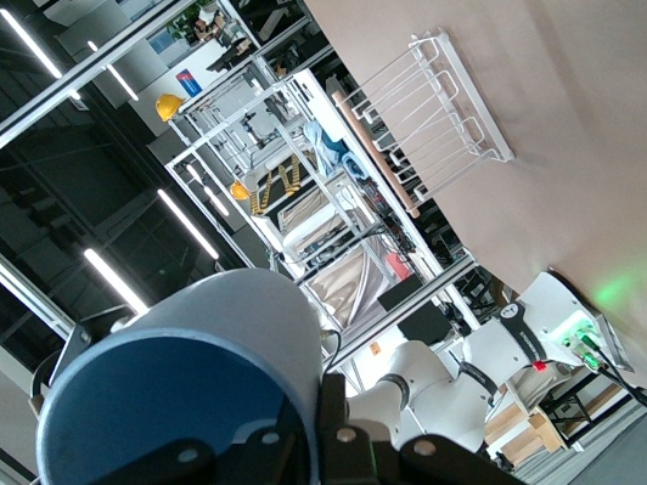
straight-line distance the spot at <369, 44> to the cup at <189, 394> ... 103.8 centimetres
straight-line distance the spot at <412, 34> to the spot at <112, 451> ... 79.9 centimetres
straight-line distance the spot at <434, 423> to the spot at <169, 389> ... 75.5 centimetres
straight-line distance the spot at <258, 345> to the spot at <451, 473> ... 6.2 centimetres
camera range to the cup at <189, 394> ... 20.6 centimetres
